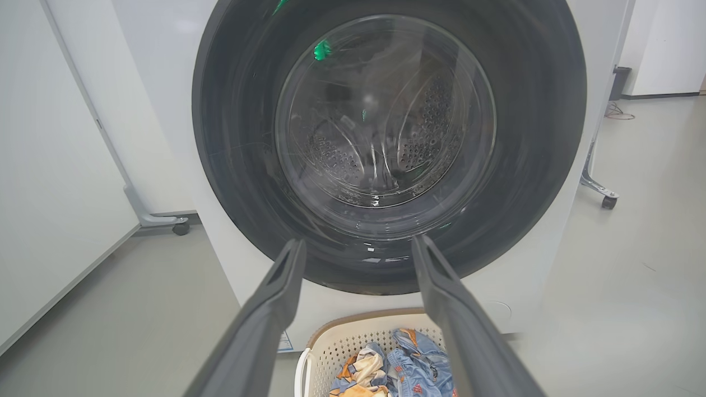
Ranking the steel drum located at column 419, row 138 and the point at column 583, row 196 by distance from the camera, which comes out farther?
point at column 583, row 196

Of the point at column 595, row 285 and the point at column 465, row 139, which has the smaller depth?
point at column 465, row 139

I'd like the distance from the camera to the point at column 627, row 310. Measure in metres. Just the number.
0.607

For the log: distance between the point at column 595, row 285 and the steel drum located at column 419, row 138? Measure in metres. Just the number.
0.680

Would you say the point at column 223, row 72 or the point at column 114, row 237 is farther from the camera?
point at column 114, row 237

